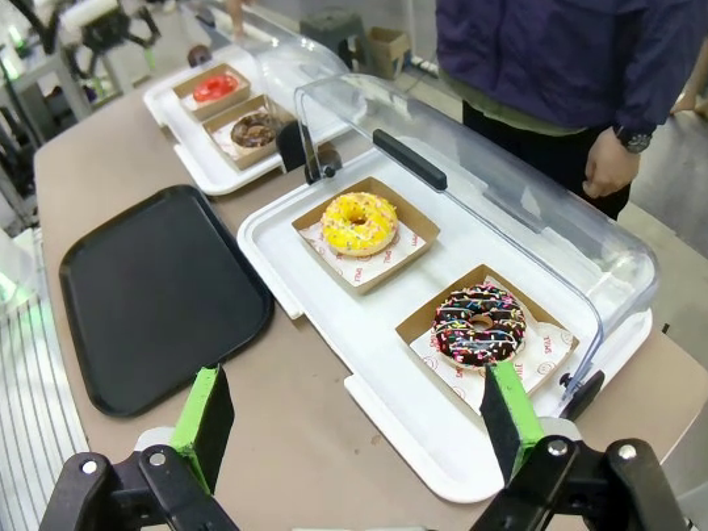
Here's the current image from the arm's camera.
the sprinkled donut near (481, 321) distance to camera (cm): 45.9
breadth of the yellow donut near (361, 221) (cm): 9.1
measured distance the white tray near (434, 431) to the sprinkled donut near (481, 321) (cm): 11.8
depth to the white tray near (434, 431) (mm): 420
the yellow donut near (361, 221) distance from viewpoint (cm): 58.7
